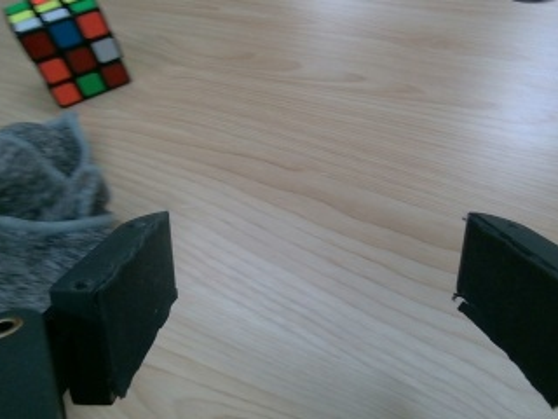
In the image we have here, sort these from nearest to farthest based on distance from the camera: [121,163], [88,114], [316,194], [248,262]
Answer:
[248,262]
[316,194]
[121,163]
[88,114]

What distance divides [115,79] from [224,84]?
84mm

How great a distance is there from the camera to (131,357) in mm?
74

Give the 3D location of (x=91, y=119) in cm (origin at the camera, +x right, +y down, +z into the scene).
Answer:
(-13.4, -6.4, 27.1)

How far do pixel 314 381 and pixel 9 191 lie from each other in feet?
0.51

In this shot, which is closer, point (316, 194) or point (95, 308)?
point (95, 308)

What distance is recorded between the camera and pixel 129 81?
0.29 metres

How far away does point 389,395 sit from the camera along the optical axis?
5.59 inches

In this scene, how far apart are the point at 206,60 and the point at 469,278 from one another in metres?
0.27

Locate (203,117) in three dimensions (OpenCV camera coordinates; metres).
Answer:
(-0.051, -0.062, 0.256)

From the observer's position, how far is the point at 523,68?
9.76 inches

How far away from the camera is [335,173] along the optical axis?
8.34 inches

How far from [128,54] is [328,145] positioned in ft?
0.68

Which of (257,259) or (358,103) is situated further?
(358,103)

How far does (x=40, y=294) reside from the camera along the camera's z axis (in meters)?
0.16

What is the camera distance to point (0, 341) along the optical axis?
0.06m

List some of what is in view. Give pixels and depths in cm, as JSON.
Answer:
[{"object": "cube", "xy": [70, 48], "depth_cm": 26.0}]

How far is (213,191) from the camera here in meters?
0.21
